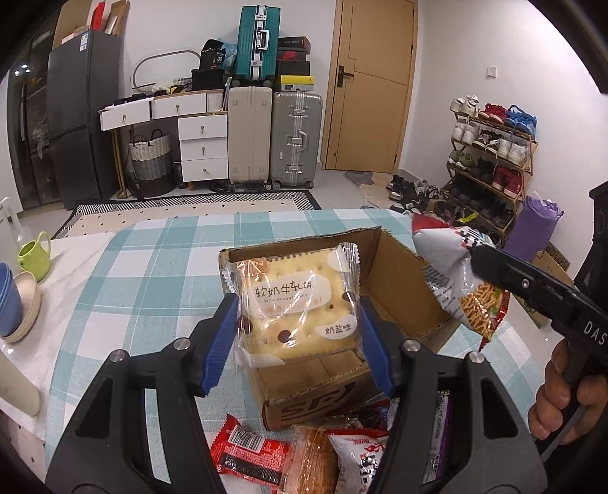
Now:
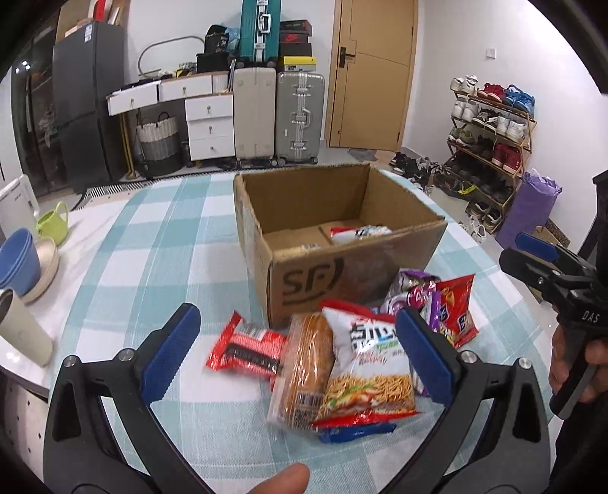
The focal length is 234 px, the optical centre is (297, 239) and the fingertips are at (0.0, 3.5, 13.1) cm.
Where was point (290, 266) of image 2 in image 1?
[289, 403]
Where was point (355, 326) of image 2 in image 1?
[365, 458]
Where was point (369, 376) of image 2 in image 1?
out of view
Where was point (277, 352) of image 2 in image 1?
[278, 465]
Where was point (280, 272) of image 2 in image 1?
[278, 408]
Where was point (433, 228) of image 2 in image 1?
[446, 328]
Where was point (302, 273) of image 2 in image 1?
[305, 403]
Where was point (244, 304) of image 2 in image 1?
[238, 397]
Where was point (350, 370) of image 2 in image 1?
out of view
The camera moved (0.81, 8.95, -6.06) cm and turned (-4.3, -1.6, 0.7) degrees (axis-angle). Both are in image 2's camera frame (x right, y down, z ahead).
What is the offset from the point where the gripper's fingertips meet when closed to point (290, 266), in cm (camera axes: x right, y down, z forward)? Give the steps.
Match in image 1: (289, 403)
Lens distortion: too large to triangulate
Depth by eye: about 21.8 cm
Right of the camera = (x - centre x) * depth / focal length = (290 - 297) * 21.8 / 234 = -0.7 cm
Down from the camera = (y - centre y) * depth / focal length = (266 - 239) * 21.8 / 234 = 2.5 cm
From the fingertips = (right, down, depth) - fingertips = (-0.7, 2.5, 21.8) - (0.0, 3.5, 13.1) = (-0.7, -1.0, 8.7) cm
Between the fingers? no
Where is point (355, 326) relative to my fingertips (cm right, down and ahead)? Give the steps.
Match in image 1: (365, 458)
Lens distortion: too large to triangulate
Depth by eye: about 18.9 cm
Right of the camera: about 5.0 cm
Down from the camera: about 7.5 cm
From the fingertips = (right, down, depth) - fingertips = (5.0, 7.5, 18.9) - (0.0, 3.5, 13.1) = (5.0, 4.0, 5.8) cm
Between the fingers? no
